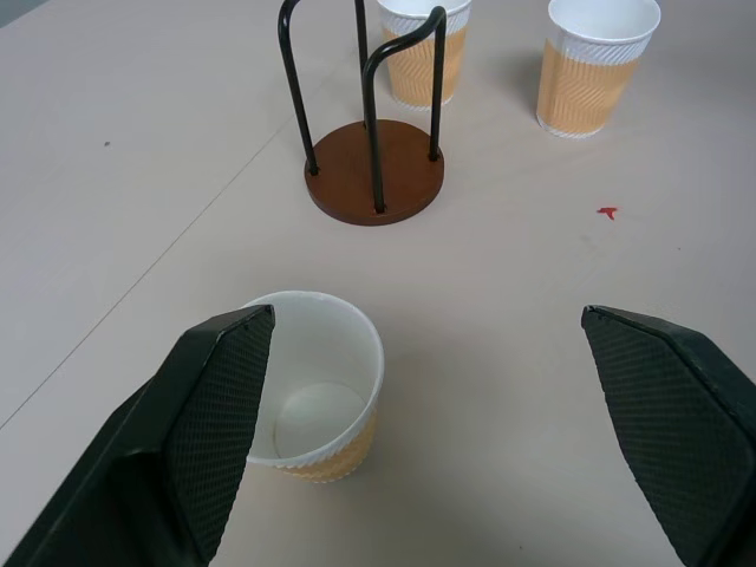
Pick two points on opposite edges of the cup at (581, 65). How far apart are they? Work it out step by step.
Actual span ≈ 5.9 cm
Edge pixels: (543, 61), (633, 71)
Span in pixels = √((633 - 543)² + (71 - 61)²) = 91 px
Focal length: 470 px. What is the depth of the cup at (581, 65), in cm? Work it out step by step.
Depth = focal length · actual span / span in pixels = 470 · 5.9 / 91 = 30.5 cm
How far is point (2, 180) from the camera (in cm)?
39.0
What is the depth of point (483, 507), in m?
0.23
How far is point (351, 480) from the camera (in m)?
0.24
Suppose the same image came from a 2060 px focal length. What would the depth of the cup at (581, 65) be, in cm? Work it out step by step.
Depth = focal length · actual span / span in pixels = 2060 · 5.9 / 91 = 133.6 cm
